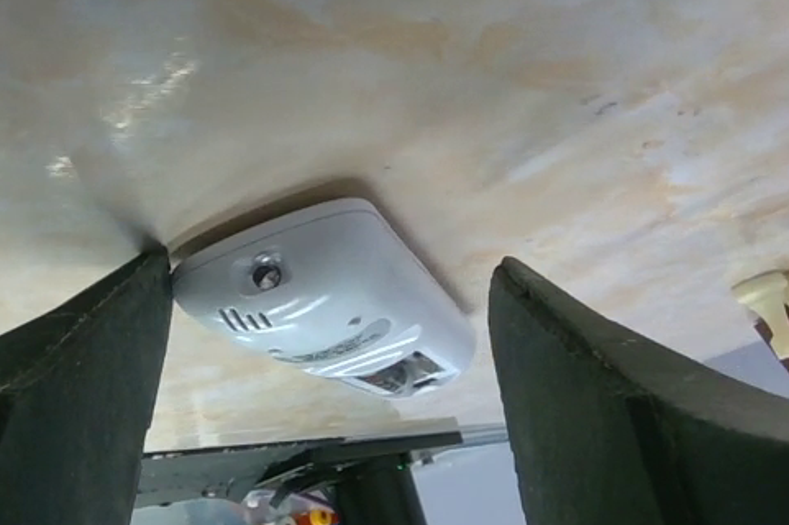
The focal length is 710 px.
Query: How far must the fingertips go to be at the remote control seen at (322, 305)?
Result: approx. 0.7 centimetres
